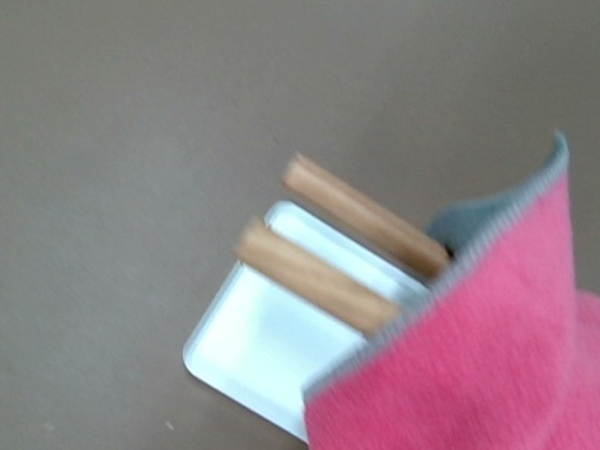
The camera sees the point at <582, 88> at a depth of 401 mm.
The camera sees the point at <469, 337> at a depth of 174 mm.
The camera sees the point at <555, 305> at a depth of 185 mm.
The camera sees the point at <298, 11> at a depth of 371 mm.
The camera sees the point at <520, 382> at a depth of 171 mm.
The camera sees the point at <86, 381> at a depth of 279 mm.
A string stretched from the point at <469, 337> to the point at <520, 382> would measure 20 mm.
